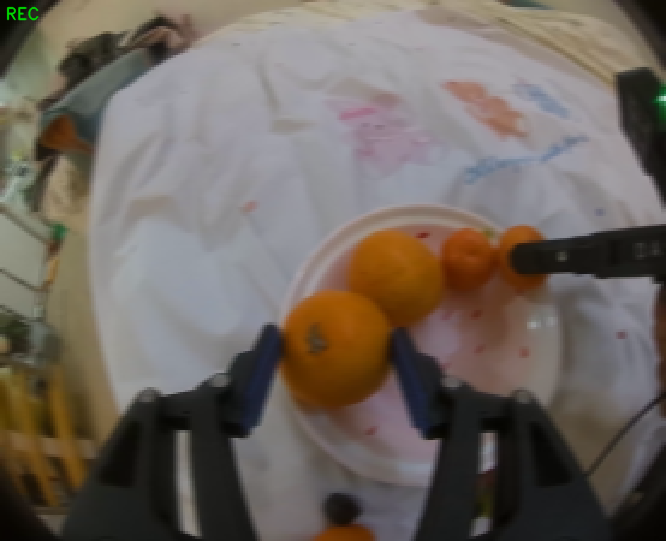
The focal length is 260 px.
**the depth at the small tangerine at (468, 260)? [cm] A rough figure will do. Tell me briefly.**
Maybe 16 cm.

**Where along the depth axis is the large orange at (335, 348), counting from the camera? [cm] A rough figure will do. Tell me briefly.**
Maybe 10 cm.

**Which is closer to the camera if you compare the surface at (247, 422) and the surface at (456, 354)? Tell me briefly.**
The surface at (247, 422) is nearer the lens.

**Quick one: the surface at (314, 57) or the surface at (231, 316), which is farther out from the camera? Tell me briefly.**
Probably the surface at (314, 57).

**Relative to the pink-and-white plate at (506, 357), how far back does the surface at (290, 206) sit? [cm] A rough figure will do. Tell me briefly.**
6 cm.

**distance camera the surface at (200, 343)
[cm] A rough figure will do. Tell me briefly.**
Roughly 16 cm.

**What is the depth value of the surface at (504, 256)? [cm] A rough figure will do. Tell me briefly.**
Approximately 14 cm.

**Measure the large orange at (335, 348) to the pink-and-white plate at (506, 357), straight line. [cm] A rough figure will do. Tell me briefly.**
Approximately 14 cm.

